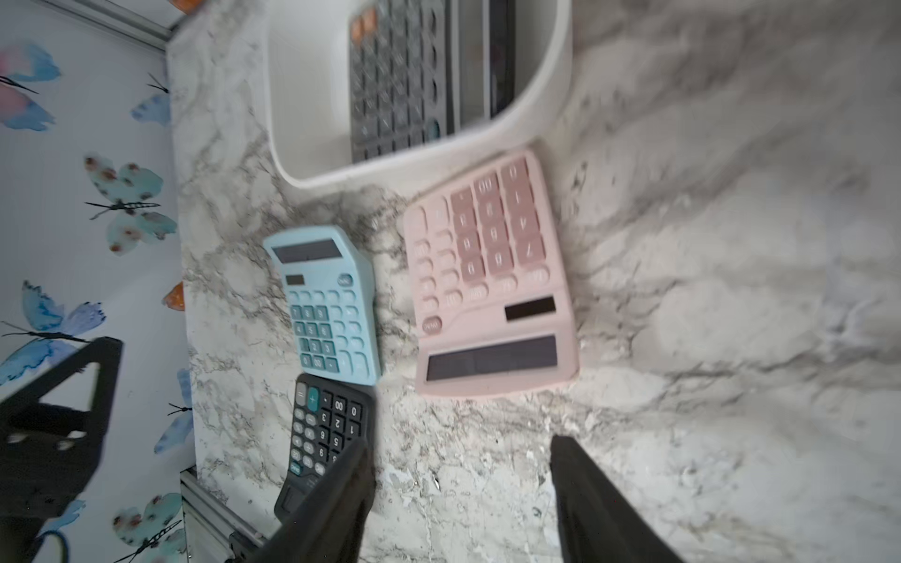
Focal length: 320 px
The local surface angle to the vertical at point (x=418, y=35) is 84 deg.
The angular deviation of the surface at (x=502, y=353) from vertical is 58 deg.
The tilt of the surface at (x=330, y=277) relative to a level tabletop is 12 deg.
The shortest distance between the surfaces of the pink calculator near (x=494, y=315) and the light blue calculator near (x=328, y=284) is 48 millimeters.
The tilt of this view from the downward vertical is 32 deg.
